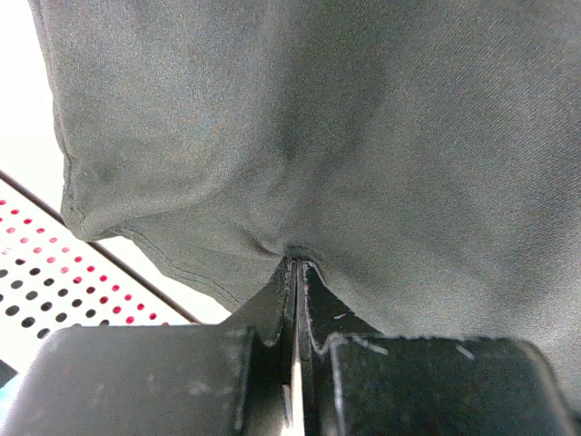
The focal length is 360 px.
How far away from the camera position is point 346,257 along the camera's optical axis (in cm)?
13.6

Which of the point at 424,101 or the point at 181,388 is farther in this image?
the point at 424,101

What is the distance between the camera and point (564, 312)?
4.02 inches

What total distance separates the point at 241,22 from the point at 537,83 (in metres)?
0.071

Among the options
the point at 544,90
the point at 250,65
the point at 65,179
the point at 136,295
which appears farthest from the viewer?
the point at 136,295

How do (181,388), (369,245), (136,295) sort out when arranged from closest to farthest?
1. (181,388)
2. (369,245)
3. (136,295)

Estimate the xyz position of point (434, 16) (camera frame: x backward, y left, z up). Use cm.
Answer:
(-7.4, -2.9, 4.2)

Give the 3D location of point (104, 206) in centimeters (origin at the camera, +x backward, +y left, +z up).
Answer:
(-17.9, 9.6, 0.6)

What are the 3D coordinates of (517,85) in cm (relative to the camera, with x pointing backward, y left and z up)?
(-7.4, -4.7, 2.8)

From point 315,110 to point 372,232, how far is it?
45 mm

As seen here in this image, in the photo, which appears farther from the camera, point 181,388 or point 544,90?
point 544,90

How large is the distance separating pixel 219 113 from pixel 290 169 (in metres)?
0.030

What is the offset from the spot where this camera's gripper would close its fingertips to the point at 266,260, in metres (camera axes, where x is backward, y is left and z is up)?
(-0.012, 0.014, 0.000)

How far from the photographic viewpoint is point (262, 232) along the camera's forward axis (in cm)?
14.6

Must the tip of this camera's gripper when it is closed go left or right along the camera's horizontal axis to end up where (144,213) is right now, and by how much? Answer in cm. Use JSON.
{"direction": "left", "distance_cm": 7.2}

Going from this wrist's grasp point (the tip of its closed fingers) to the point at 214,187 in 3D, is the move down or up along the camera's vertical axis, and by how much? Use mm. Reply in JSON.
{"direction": "up", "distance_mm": 31}

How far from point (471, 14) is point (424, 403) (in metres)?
0.074

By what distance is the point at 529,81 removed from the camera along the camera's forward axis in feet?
0.239

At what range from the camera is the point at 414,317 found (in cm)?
13.9

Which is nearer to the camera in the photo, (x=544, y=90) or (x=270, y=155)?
(x=544, y=90)

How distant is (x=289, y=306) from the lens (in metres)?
0.091

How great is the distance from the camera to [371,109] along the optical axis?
0.094 m

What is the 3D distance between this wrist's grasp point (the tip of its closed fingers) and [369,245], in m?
0.036

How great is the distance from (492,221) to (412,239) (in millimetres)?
25

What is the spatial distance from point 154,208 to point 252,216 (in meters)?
0.049

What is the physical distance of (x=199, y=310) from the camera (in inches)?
9.97

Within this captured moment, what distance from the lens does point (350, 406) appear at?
0.030 m
